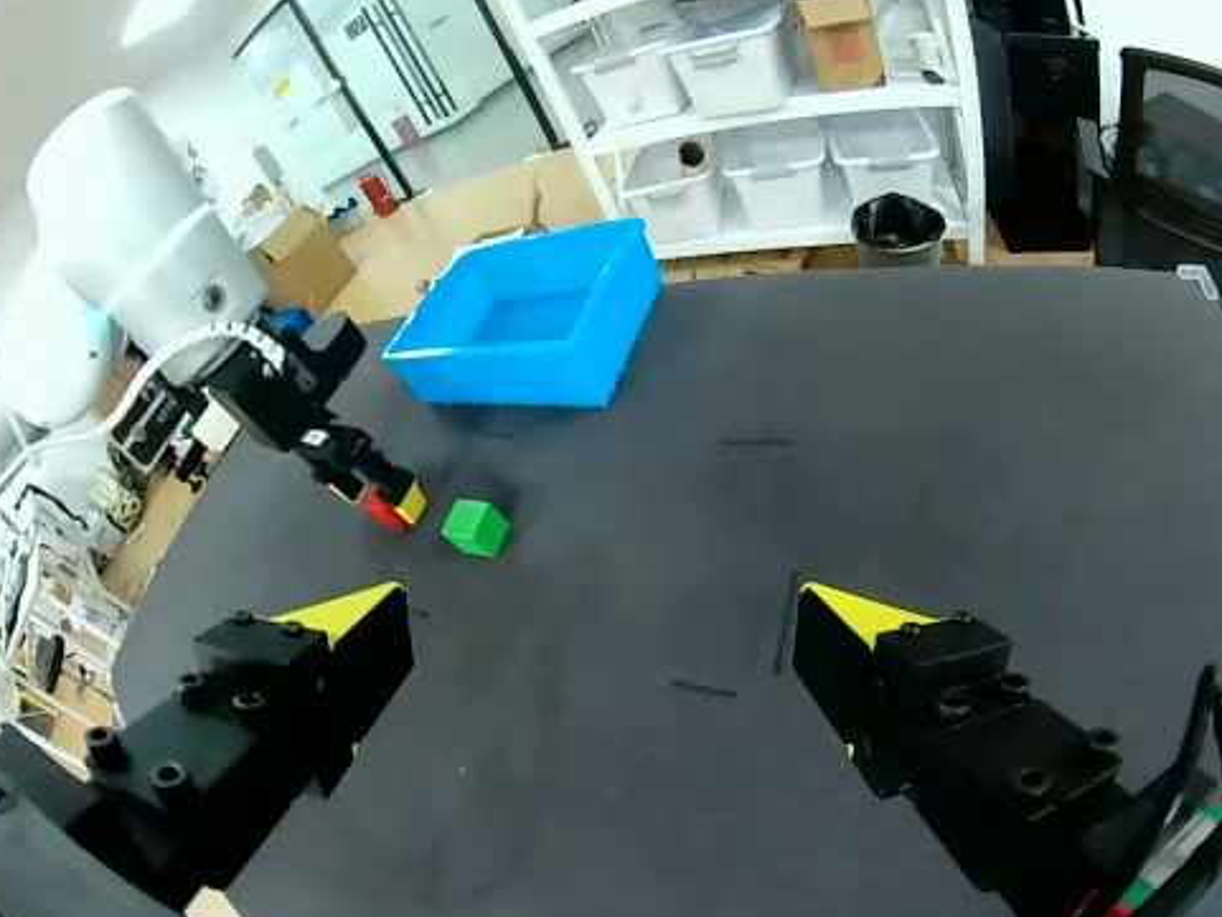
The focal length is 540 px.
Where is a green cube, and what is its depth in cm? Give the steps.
Pixel: (473, 532)
Edges: (448, 513), (507, 543)
Size in the image = sqrt((507 - 448)^2 + (543 - 513)^2) = 66 px
Actual size: about 4.6 cm
Depth = focal length * actual size / size in the image = 540 * 4.6 / 66 = 37.6 cm
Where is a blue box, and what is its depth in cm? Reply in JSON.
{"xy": [532, 318], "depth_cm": 54.6}
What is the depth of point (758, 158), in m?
1.441
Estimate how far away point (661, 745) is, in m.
0.235
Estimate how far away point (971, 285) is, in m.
0.354
